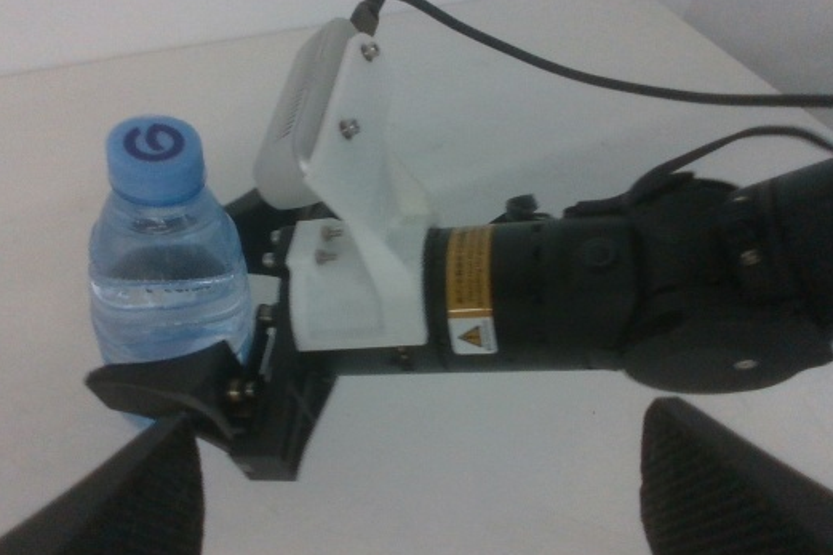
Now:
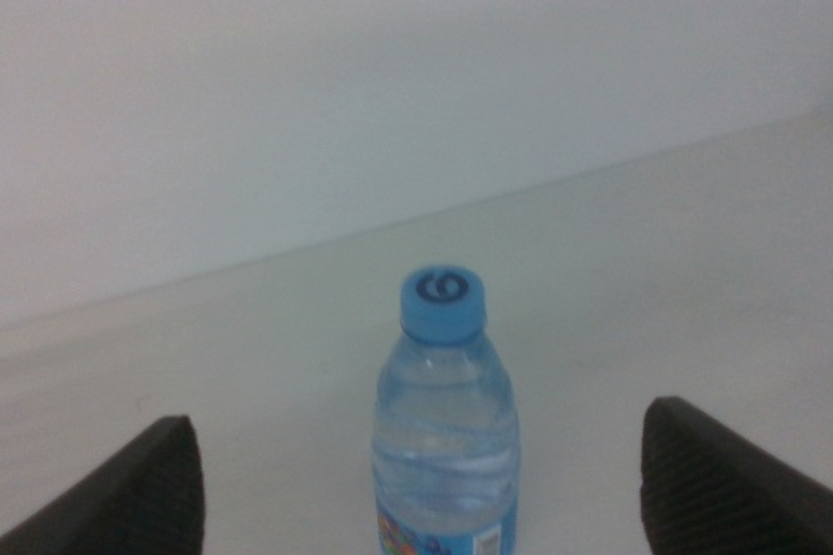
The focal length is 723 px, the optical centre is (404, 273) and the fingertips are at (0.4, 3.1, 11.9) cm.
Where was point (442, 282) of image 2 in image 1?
[153, 136]
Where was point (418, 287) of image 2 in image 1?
[125, 141]
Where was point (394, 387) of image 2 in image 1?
[108, 248]
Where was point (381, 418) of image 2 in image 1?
[96, 279]
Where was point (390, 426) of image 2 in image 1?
[108, 285]
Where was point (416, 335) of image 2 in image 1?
[128, 194]
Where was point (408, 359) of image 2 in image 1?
[122, 218]
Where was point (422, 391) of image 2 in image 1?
[139, 248]
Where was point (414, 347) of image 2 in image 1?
[128, 207]
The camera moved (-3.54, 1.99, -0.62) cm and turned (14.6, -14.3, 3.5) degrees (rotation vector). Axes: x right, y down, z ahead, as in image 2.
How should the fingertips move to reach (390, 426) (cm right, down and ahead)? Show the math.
Match in image 1: (108, 285)
Lens distortion: small
Without the rotation = (108, 285) rotated by (-14.6, 14.3, -3.5) degrees = (303, 480)
Parallax in x = 303 − 390 = -87 px
Pixels from centre = 303 − 404 = -101 px
Depth = (focal length × move right − pixels from centre × move ahead) / parallax = (723 × (-3.54) − (-101) × (-0.62)) / (-87) = (-2559.42 − 62.62) / (-87) = -2622.04 / (-87) = 30.1 cm
Right of the camera = (x − centre x) × depth / focal length = (390 − 404) × 30.1 / 723 = -0.6 cm
Down from the camera = (y − centre y) × depth / focal length = (426 − 273) × 30.1 / 723 = 6.4 cm
From the fingertips = (right, down, depth) − fingertips = (-0.6, 6.4, 30.1) − (0.4, 3.1, 11.9) = (-1.0, 3.3, 18.2) cm
Is that point where the fingertips would close? no
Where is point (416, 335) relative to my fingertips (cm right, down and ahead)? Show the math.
Match in image 1: (128, 194)
Lens distortion: small
Without the rotation = (128, 194) rotated by (-14.6, 14.3, -3.5) degrees = (321, 390)
Parallax in x = 321 − 416 = -95 px
Pixels from centre = 321 − 404 = -83 px
Depth = (focal length × move right − pixels from centre × move ahead) / parallax = (723 × (-3.54) − (-83) × (-0.62)) / (-95) = (-2559.42 − 51.46) / (-95) = -2610.88 / (-95) = 27.5 cm
Right of the camera = (x − centre x) × depth / focal length = (416 − 404) × 27.5 / 723 = 0.5 cm
Down from the camera = (y − centre y) × depth / focal length = (335 − 273) × 27.5 / 723 = 2.4 cm
From the fingertips = (right, down, depth) − fingertips = (0.5, 2.4, 27.5) − (0.4, 3.1, 11.9) = (0.1, -0.7, 15.6) cm
Is that point where the fingertips would close? no
